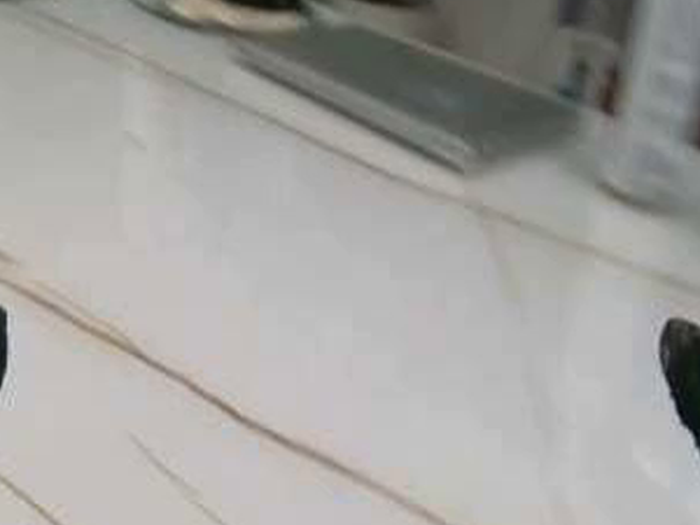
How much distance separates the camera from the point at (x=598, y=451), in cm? 36.7 centimetres
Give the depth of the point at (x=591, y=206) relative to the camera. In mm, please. 602 millimetres
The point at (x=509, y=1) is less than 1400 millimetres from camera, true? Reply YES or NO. NO
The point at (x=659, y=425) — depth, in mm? 390 millimetres
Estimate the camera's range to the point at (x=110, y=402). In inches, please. 13.4 inches
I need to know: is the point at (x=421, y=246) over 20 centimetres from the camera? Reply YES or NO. YES
